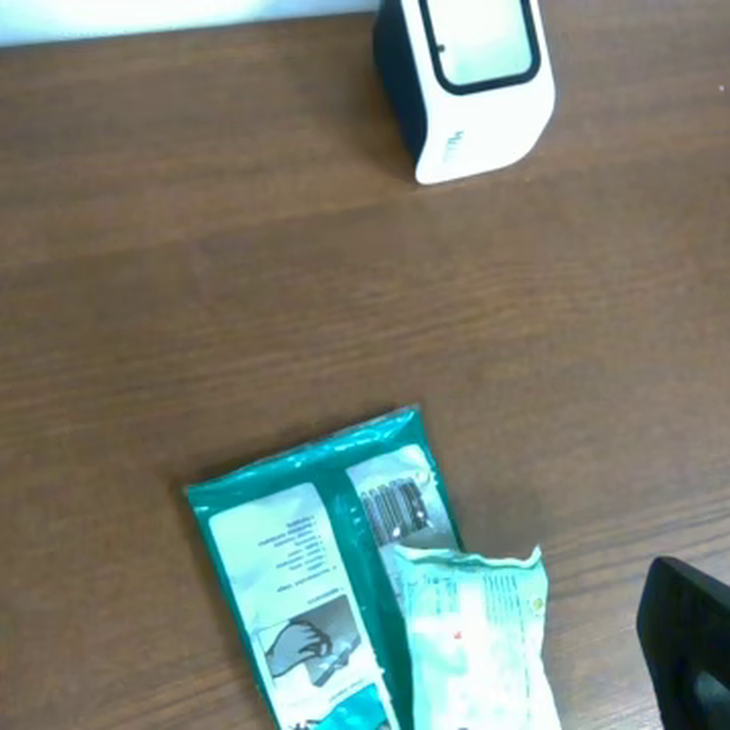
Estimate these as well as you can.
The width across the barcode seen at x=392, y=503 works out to 3.2 cm.
